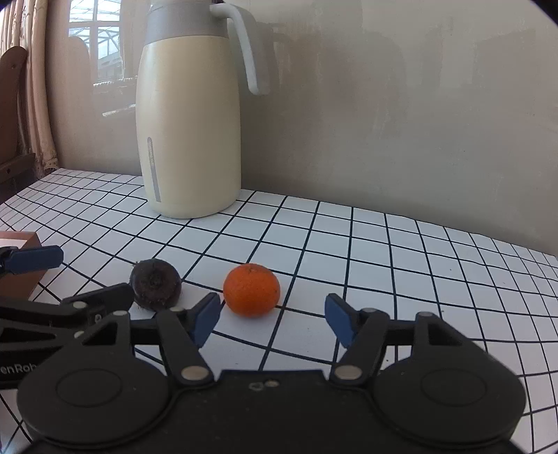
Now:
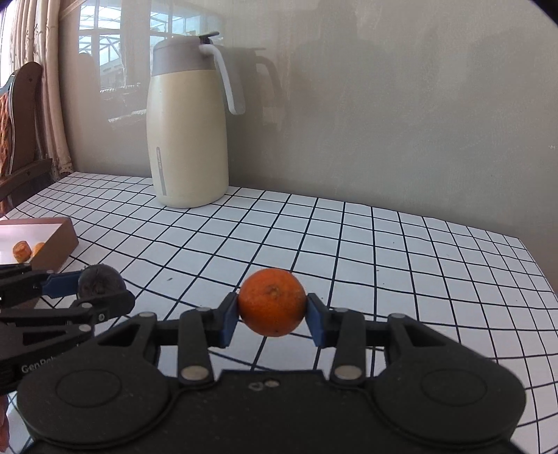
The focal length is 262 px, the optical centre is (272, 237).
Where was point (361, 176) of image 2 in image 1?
[404, 183]
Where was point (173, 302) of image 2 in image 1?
hidden
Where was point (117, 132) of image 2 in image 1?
[105, 121]
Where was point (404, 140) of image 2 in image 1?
[455, 142]
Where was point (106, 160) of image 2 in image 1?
[93, 155]
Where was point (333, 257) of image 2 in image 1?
[390, 294]
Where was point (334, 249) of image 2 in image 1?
[389, 282]
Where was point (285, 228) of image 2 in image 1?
[322, 251]
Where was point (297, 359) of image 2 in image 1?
out of view
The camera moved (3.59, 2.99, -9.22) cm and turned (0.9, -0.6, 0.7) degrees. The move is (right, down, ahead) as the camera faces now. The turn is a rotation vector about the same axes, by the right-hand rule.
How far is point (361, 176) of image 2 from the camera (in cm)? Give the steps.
In image 1: (404, 183)
Lens distortion: too large to triangulate
Depth ≈ 42.2 cm
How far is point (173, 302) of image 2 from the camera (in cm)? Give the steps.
In image 1: hidden, so can't triangulate
Depth ≈ 23.9 cm
